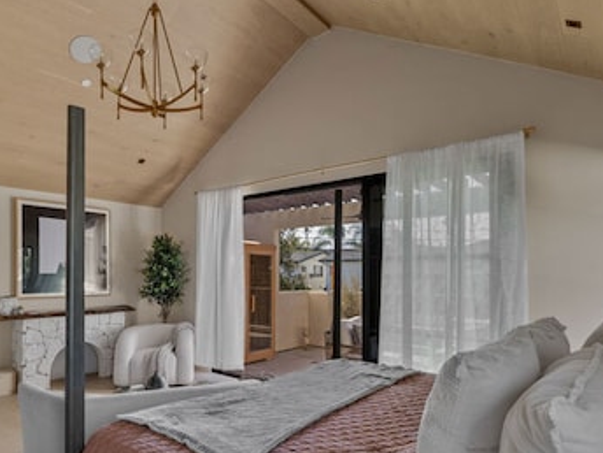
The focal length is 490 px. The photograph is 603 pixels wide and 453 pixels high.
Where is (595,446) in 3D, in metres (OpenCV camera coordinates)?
(0.54, 0.41, 0.91)

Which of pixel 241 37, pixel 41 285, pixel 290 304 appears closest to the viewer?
pixel 241 37

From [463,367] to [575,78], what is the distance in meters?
2.80

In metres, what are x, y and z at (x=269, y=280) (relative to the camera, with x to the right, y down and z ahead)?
(-0.42, 0.68, 5.92)

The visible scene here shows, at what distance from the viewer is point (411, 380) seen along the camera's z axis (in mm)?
2485

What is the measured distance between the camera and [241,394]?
2.12 metres

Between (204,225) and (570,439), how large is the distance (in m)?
4.90

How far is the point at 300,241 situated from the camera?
5.63 meters

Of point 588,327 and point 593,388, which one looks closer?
point 593,388

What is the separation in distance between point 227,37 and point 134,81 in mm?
877

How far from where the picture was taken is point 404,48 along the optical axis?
4.17 meters

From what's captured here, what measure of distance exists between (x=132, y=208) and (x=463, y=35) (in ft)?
14.0

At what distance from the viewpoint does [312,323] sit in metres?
6.32

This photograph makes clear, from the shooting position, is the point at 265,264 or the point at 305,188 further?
the point at 265,264

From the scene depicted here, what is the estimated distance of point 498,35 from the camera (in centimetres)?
321

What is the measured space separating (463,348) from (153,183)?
12.9ft

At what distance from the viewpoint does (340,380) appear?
2409 millimetres

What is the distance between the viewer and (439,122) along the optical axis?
13.0 feet

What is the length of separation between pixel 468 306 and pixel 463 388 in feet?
7.82

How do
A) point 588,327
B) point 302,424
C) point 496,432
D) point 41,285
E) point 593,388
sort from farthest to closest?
point 41,285, point 588,327, point 302,424, point 496,432, point 593,388

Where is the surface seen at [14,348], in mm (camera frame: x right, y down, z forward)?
(-2985, 1270, 4732)

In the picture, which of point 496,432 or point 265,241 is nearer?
point 496,432

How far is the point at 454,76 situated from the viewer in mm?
3899
